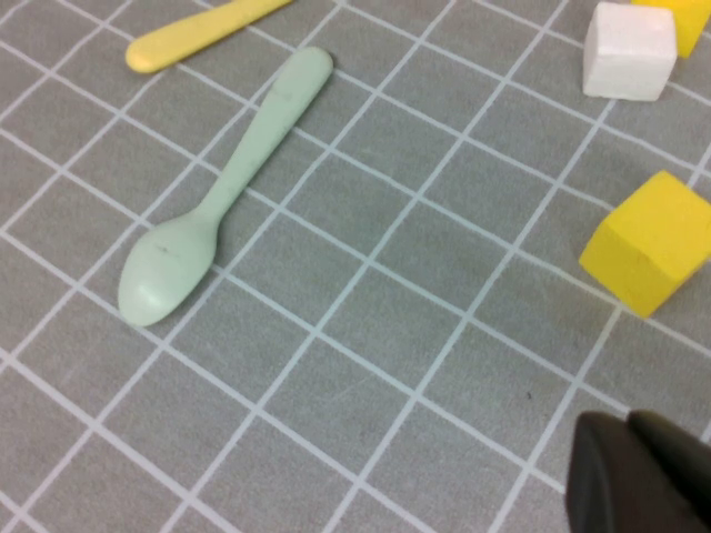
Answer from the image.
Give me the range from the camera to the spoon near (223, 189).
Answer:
About 302 millimeters.
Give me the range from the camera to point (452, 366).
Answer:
About 267 millimeters.
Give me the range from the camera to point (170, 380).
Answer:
About 270 millimeters.
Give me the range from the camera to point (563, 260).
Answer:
About 286 millimeters.
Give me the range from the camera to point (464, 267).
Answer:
About 287 millimeters.
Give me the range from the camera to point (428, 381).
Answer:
About 265 millimeters.
